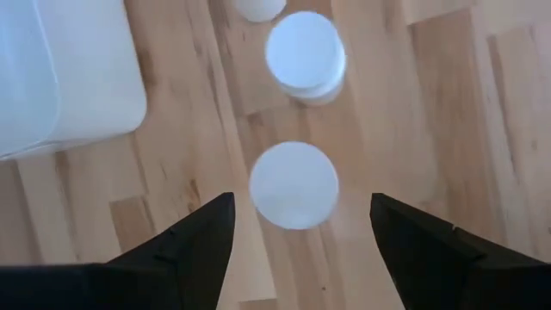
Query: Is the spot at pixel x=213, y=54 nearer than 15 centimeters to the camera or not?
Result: No.
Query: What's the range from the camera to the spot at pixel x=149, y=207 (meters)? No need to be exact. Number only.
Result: 0.24
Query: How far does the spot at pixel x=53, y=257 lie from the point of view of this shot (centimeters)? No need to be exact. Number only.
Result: 26
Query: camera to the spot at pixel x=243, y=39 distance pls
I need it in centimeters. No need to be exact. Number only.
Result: 21
